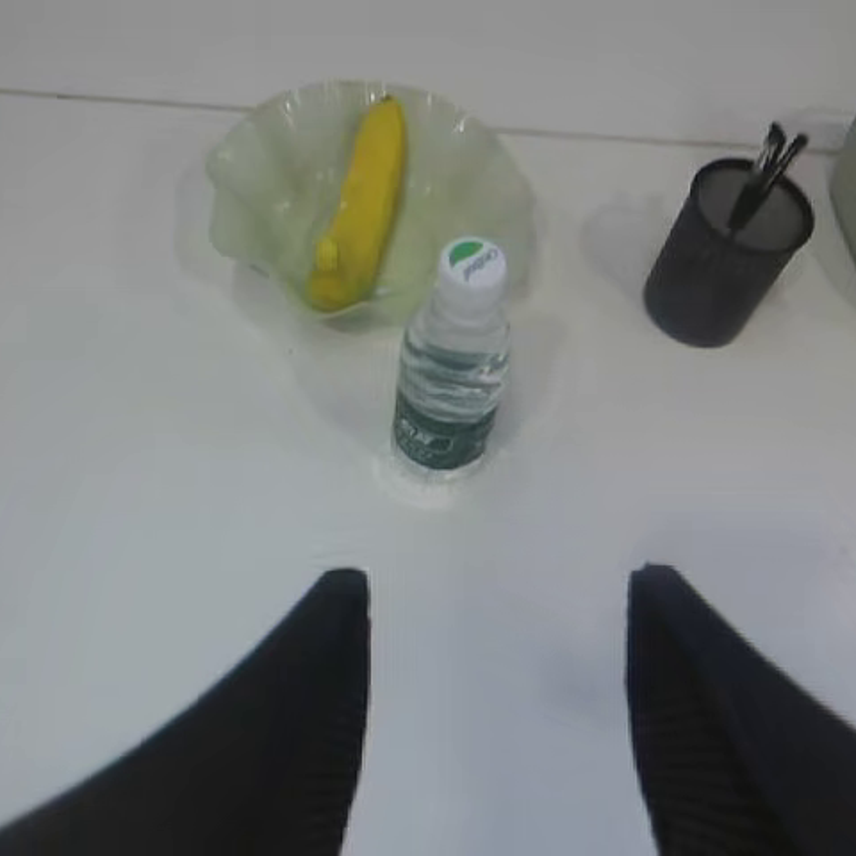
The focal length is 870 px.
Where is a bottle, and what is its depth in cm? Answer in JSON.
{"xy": [457, 339], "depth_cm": 43.6}
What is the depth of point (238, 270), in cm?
61.0
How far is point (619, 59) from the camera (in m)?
0.800
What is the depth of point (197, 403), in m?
0.550
